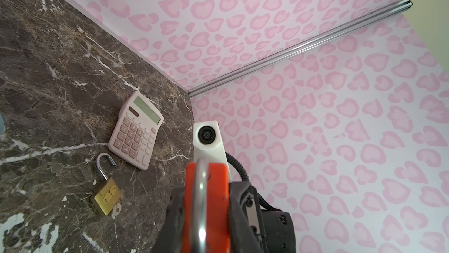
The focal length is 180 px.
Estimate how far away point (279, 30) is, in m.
0.700
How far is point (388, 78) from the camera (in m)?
0.678
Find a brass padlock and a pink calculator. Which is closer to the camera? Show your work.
Brass padlock: pixel (107, 196), depth: about 31.6 cm
Pink calculator: pixel (140, 120), depth: about 44.9 cm
Depths: 31.6 < 44.9
Closer to the camera: brass padlock
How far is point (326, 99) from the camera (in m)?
0.738
